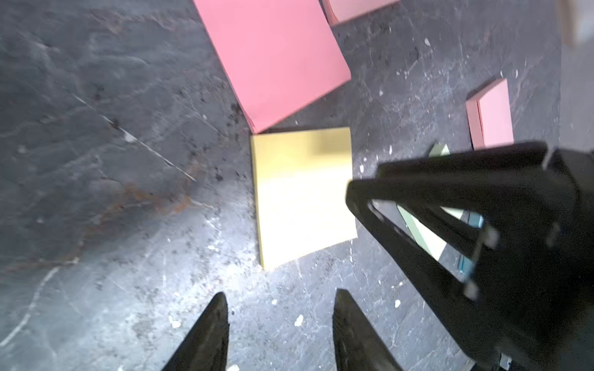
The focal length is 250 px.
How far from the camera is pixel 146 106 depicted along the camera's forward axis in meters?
0.11

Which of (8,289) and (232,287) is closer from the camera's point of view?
(8,289)

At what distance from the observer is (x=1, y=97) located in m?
0.09

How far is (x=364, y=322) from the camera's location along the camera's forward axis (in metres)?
0.08

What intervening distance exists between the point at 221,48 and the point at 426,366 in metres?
0.34

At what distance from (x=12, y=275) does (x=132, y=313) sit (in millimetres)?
49

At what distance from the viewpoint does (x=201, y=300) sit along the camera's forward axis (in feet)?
0.46

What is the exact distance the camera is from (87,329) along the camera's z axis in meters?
0.11

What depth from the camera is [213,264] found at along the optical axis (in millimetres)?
142

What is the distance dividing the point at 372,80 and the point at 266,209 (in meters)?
0.12

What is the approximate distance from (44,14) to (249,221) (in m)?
0.12

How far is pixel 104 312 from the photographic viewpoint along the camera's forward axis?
0.12 m

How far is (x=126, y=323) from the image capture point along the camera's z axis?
0.399ft

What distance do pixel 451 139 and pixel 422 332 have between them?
18.6cm

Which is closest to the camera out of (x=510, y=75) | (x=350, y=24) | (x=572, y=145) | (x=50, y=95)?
(x=50, y=95)

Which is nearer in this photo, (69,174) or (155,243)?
(69,174)

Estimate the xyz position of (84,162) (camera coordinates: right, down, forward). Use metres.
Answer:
(-0.092, -0.009, 0.103)

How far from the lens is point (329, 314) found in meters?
0.20

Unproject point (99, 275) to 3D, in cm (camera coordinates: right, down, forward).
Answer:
(-8.9, 3.8, 11.3)

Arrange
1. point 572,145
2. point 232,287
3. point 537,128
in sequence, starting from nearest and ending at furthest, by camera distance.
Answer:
point 232,287 → point 537,128 → point 572,145

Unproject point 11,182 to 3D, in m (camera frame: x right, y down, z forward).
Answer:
(-0.110, -0.001, 0.091)

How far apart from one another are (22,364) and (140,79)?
4.77 inches

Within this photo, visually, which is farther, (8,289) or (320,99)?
(320,99)
